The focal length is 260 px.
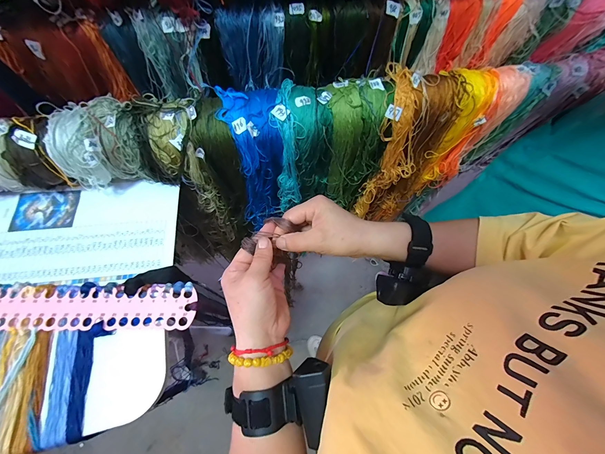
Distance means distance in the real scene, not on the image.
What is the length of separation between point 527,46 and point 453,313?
689 mm

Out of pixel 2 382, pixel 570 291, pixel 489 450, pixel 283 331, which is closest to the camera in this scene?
pixel 489 450

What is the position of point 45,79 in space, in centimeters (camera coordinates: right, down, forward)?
(-43.3, -24.7, 43.7)

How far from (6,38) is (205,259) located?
0.616m

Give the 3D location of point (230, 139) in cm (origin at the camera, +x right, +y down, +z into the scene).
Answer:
(-11.1, -13.5, 40.0)

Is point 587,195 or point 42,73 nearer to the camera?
point 587,195

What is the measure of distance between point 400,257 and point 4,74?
0.613 metres

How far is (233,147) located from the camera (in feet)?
1.349

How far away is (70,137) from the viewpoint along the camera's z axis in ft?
1.204

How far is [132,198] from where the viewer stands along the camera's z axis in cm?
44.1

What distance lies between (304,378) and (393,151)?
1.316 ft

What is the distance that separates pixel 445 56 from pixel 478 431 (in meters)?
0.665

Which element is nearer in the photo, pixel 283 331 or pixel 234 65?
pixel 283 331

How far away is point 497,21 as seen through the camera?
52.0 cm

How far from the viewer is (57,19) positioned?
1.278 ft

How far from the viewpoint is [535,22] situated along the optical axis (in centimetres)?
54.0

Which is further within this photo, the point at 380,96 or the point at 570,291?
the point at 380,96

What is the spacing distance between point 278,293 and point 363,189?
371 millimetres

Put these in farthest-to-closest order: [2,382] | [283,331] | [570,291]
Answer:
1. [2,382]
2. [283,331]
3. [570,291]

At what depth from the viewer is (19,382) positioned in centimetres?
31.9

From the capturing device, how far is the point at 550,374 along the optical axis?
14.8cm

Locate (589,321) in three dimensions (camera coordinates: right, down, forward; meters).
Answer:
(0.179, 0.059, 0.162)

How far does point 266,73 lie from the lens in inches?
20.16
